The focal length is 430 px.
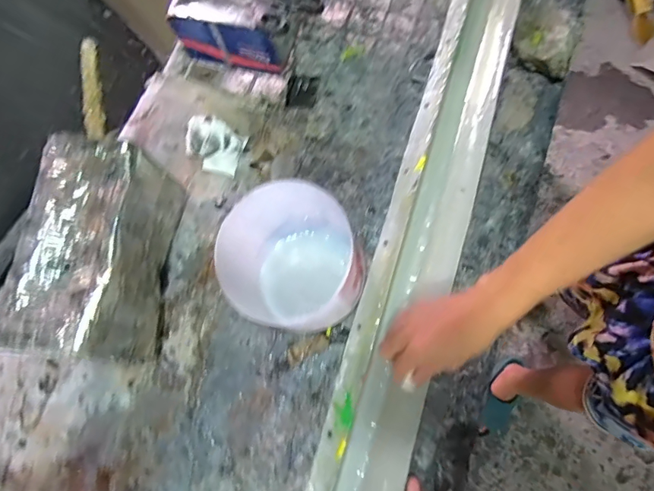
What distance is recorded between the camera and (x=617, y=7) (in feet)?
5.341

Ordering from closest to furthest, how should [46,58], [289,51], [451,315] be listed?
[451,315] < [289,51] < [46,58]

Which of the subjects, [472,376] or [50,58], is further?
[50,58]

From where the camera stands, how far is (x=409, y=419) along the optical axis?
0.500m

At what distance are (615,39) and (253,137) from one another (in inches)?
65.92

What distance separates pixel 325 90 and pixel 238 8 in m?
0.166

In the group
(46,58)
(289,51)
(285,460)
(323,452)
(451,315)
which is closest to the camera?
(451,315)

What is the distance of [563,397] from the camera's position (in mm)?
886

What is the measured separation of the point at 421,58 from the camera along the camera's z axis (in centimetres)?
68.3

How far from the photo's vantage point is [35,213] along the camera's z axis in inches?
19.55

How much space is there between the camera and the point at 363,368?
507mm

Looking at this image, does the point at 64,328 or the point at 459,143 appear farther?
the point at 459,143

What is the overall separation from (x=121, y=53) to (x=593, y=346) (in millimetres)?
1461

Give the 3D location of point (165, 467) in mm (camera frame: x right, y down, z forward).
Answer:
(-206, 283, 571)

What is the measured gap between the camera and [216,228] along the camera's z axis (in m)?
0.652

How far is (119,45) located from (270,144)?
3.213 feet

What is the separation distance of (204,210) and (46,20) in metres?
0.965

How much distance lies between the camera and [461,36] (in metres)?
0.629

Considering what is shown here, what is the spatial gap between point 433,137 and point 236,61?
0.337 metres

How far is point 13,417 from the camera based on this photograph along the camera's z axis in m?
0.607

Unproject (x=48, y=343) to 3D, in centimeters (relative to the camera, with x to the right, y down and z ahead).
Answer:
(-27.4, 9.6, 44.9)

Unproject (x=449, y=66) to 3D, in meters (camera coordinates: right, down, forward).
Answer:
(0.176, -0.256, 0.612)

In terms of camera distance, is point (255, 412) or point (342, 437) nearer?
point (342, 437)
